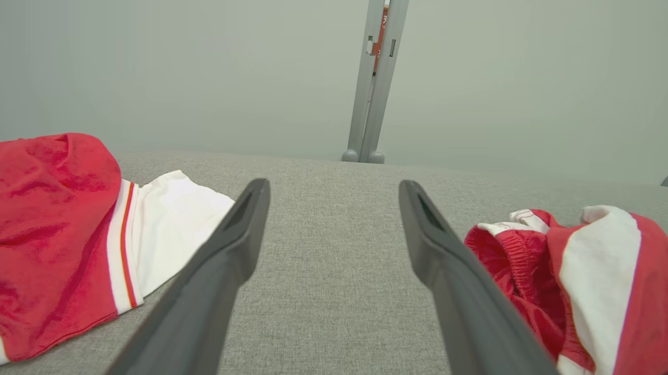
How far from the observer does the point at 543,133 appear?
79.5 centimetres

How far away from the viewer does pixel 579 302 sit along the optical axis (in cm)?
18.0

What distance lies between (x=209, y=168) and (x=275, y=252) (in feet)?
0.558

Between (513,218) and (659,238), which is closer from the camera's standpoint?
(659,238)

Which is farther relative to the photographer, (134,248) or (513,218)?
(513,218)

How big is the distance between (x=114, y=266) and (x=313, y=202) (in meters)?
0.180

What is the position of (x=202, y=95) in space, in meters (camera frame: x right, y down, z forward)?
(-0.278, -0.197, 0.647)

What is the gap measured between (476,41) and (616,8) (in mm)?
316

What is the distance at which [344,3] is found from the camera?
58.8cm

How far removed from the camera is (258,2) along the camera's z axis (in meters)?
0.568

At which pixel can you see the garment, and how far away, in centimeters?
(620, 293), 17.7 centimeters

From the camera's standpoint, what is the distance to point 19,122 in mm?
625

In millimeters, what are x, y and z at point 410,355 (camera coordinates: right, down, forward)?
(49, 107, 205)

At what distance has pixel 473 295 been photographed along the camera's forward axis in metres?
0.066

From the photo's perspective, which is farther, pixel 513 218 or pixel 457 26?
pixel 457 26

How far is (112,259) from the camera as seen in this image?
0.759 feet

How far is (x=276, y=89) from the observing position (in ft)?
2.167

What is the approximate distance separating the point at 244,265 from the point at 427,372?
171mm
